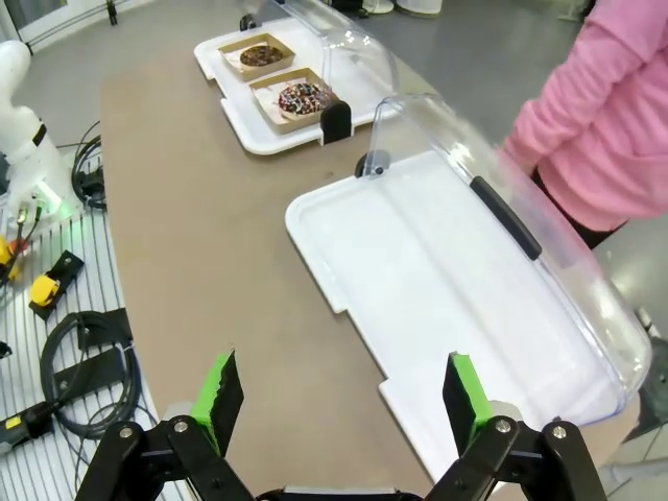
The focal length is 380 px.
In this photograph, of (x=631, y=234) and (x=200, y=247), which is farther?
(x=631, y=234)

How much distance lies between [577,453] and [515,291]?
0.458 meters

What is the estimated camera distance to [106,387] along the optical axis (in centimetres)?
53.4

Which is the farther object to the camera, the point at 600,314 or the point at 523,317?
the point at 523,317

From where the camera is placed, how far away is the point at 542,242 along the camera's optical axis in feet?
1.017

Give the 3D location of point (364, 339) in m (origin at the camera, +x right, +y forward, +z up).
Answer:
(0.035, 0.435, -0.095)

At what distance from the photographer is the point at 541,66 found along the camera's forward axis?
2.442 m

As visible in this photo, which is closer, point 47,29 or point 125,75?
point 125,75

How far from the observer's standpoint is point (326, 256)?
0.504 metres

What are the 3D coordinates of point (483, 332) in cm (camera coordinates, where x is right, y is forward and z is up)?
(19.4, 45.9, -9.6)

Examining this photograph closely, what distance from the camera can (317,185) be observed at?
0.578m

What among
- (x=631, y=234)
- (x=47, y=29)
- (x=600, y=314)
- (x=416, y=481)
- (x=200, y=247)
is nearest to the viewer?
(x=600, y=314)

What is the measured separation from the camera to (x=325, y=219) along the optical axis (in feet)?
1.746

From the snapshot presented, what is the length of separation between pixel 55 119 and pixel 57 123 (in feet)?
0.239

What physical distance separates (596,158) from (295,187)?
51.3 centimetres

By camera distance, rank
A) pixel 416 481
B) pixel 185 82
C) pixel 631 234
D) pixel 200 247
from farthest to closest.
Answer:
pixel 631 234 > pixel 185 82 > pixel 200 247 > pixel 416 481

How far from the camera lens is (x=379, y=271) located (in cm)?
49.7

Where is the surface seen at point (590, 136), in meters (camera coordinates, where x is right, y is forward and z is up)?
(0.436, 0.515, 0.209)

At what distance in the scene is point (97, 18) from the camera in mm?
2748

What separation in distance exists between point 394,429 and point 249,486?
0.179 meters

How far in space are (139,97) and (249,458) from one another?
739mm

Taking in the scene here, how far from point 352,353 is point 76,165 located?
2.623ft

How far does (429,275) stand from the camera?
1.636 feet
